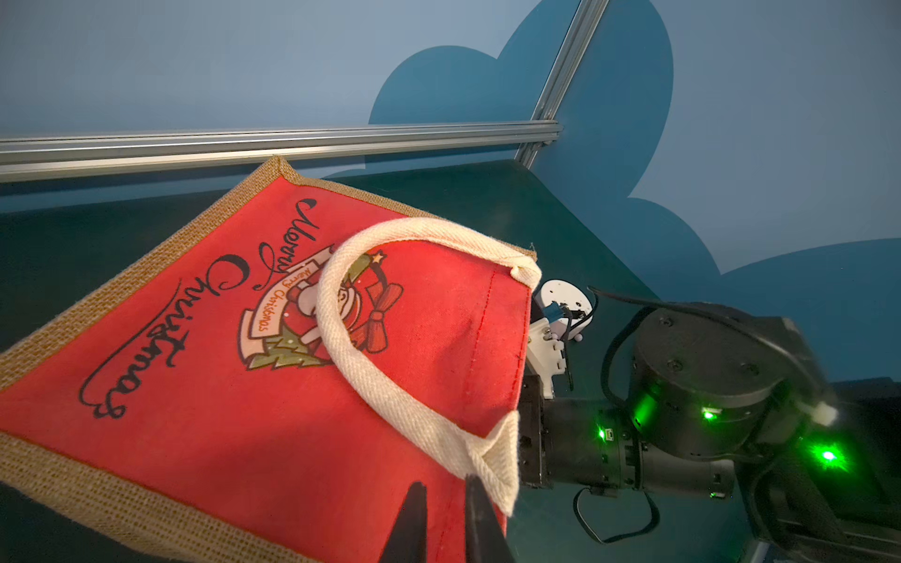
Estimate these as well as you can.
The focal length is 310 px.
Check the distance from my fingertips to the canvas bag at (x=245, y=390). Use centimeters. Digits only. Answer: 13.5
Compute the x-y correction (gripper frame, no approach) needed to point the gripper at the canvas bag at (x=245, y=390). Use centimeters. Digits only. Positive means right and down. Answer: -11.0, 3.1
